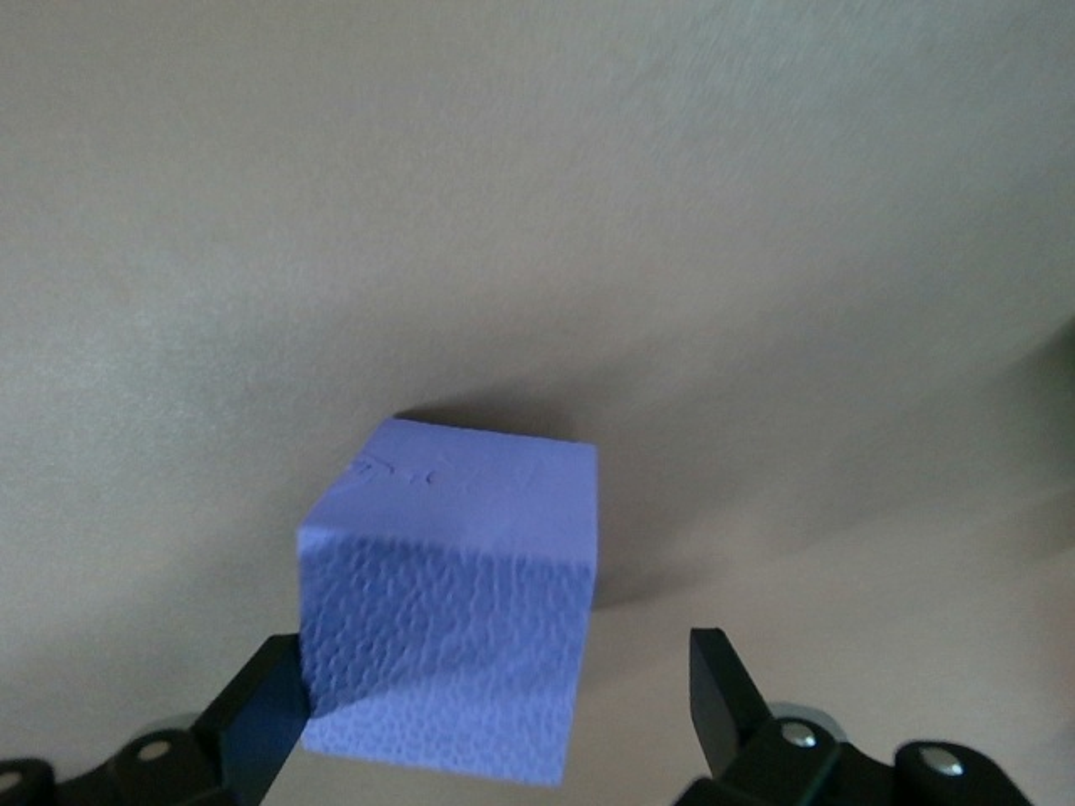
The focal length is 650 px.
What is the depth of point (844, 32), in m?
0.155
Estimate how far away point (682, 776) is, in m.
0.215
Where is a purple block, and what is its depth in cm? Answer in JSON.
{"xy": [449, 546], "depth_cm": 12.8}
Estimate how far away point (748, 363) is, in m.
0.178
